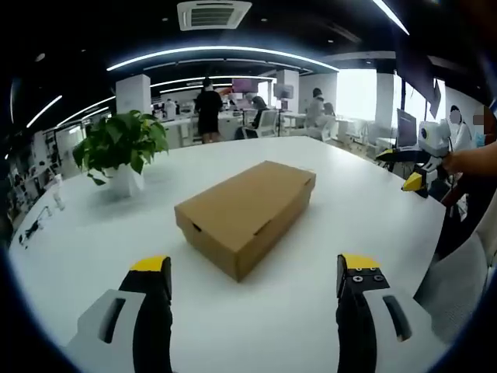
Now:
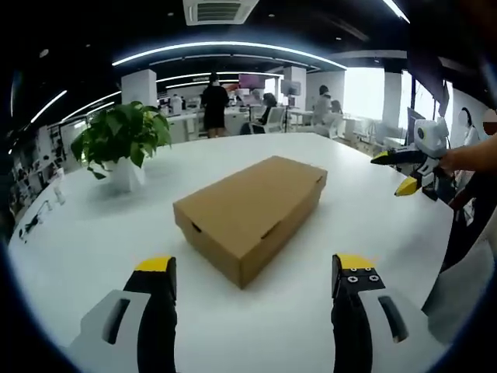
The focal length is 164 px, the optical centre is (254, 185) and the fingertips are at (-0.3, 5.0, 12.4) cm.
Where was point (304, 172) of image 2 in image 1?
[293, 176]
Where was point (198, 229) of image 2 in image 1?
[198, 229]
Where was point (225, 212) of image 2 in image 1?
[222, 213]
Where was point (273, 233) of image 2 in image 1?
[265, 230]
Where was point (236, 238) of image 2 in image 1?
[232, 234]
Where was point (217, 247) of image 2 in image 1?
[216, 244]
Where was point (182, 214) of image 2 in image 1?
[183, 216]
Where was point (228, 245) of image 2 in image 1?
[226, 242]
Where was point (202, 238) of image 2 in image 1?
[202, 237]
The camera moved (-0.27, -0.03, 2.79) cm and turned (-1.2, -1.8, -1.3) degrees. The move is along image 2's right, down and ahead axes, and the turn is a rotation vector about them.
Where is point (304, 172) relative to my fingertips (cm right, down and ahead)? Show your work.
Same point in image 1: (293, 176)
Lens distortion: small
Without the rotation = (293, 176) rotated by (1.2, 1.8, 1.3) degrees = (299, 173)
Disparity in x = 299 − 304 = -5 px, too small to triangulate
Depth by eye ≈ 34.9 cm
Right of the camera ≈ 11.0 cm
Down from the camera ≈ -2.7 cm
Offset = (right, down, depth) − fingertips = (11.0, -2.7, 34.9) − (-0.3, 5.0, 12.4) = (11.3, -7.7, 22.5) cm
Would closing now pinch that exact spot? no
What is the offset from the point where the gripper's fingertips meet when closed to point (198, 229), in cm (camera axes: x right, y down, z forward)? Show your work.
Same point in image 1: (198, 229)
Lens distortion: small
Without the rotation = (198, 229) rotated by (1.2, 1.8, 1.3) degrees = (203, 224)
Disparity in x = 203 − 198 = 5 px, too small to triangulate
Depth by eye ≈ 21.4 cm
Right of the camera ≈ -7.8 cm
Down from the camera ≈ 6.2 cm
Offset = (right, down, depth) − fingertips = (-7.8, 6.2, 21.4) − (-0.3, 5.0, 12.4) = (-7.5, 1.2, 9.0) cm
Would closing now pinch that exact spot? no
